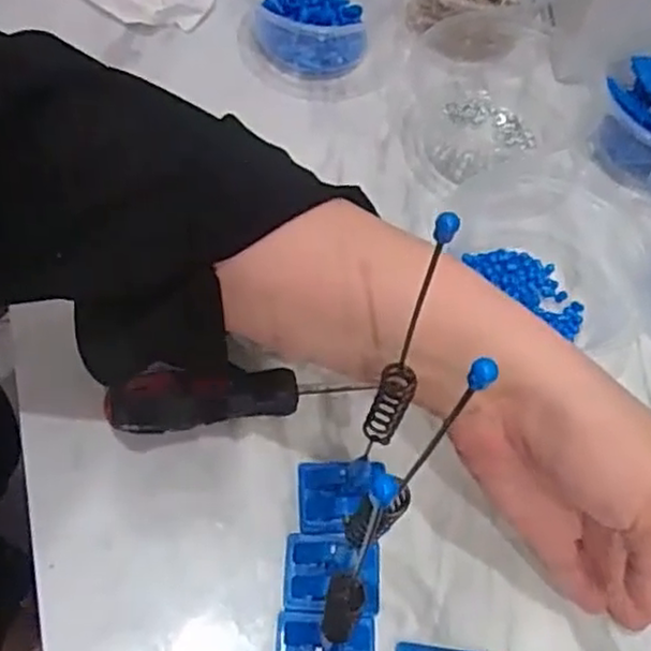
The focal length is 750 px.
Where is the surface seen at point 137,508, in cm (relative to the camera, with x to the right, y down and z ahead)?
(-9.3, 9.0, 36.9)

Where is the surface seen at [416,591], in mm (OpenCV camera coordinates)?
(43, 125, 363)

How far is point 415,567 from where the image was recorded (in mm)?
366

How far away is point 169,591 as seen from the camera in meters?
0.35

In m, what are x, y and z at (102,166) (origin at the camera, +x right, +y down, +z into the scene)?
(-0.090, -0.064, 0.294)

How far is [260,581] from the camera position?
0.36 m

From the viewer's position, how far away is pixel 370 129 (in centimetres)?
49.6

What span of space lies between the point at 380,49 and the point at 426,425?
286 millimetres

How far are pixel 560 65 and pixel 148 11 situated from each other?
292 millimetres

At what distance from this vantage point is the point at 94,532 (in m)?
0.36

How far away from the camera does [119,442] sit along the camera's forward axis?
0.38 metres

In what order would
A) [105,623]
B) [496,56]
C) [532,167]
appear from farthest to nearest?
[496,56] → [532,167] → [105,623]

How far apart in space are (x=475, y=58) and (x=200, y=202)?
315 millimetres

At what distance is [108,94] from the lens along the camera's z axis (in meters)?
0.29

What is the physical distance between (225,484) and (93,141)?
7.14 inches

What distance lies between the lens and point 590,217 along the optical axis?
470 millimetres

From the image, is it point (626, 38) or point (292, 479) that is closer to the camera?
point (292, 479)

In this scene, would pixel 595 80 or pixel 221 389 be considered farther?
pixel 595 80

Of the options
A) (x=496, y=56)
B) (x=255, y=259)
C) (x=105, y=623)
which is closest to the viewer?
(x=255, y=259)

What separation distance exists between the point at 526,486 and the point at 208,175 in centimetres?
17.6

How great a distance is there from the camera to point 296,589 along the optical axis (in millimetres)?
354

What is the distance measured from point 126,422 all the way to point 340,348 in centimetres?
13.1

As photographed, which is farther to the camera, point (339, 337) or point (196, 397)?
point (196, 397)
